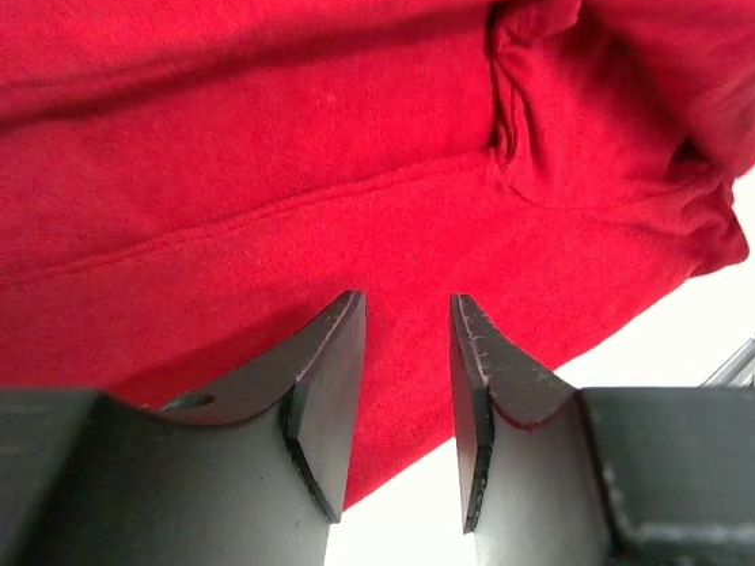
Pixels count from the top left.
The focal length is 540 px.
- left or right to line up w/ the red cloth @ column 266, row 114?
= left
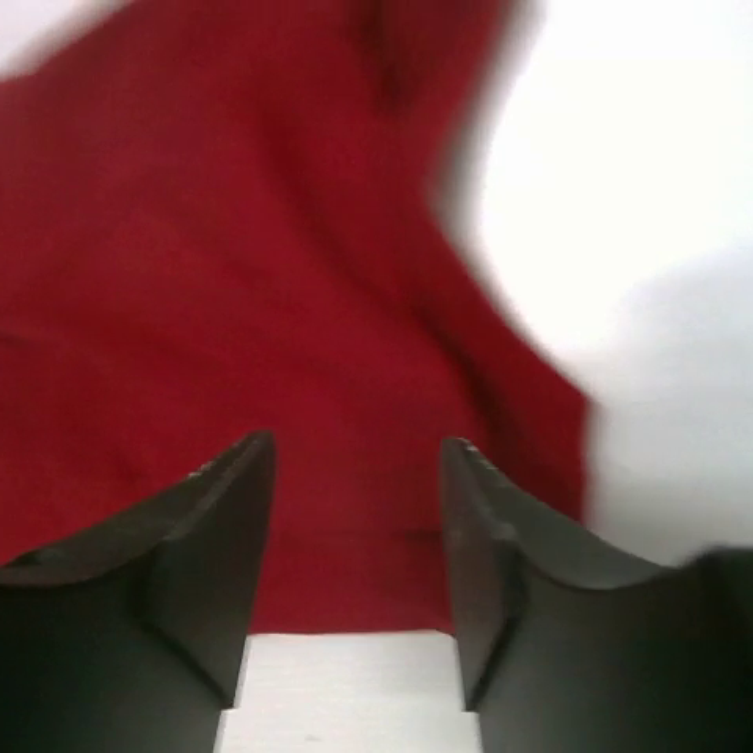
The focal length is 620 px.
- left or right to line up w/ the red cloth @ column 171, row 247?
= left
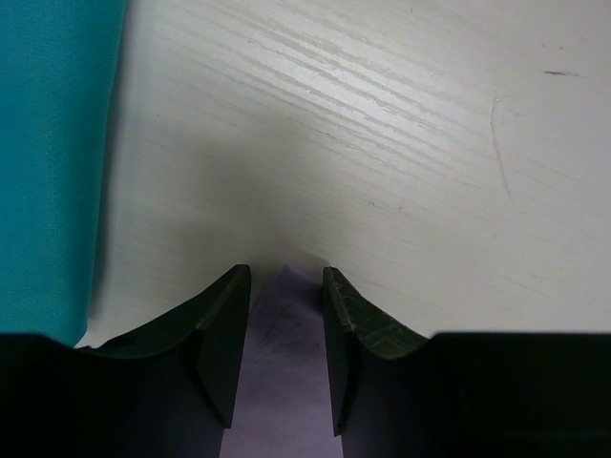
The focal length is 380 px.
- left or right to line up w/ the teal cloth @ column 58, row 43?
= left
